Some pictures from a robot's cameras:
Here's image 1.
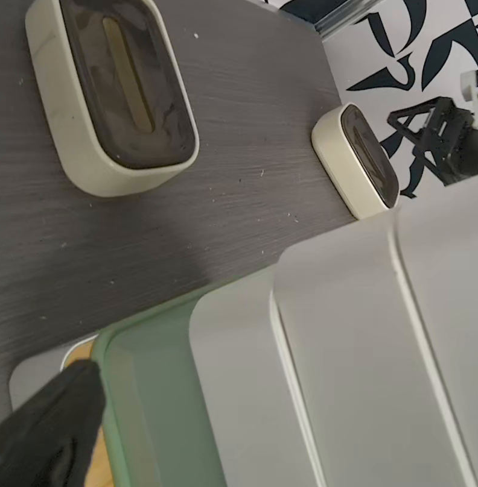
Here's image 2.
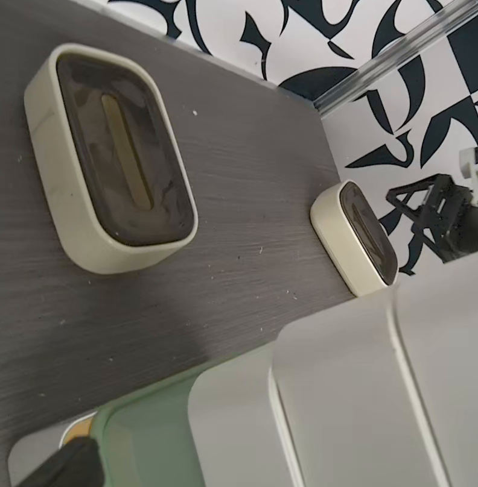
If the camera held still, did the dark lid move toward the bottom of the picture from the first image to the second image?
Yes

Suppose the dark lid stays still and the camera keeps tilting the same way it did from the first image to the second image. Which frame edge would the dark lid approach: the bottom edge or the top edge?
The bottom edge

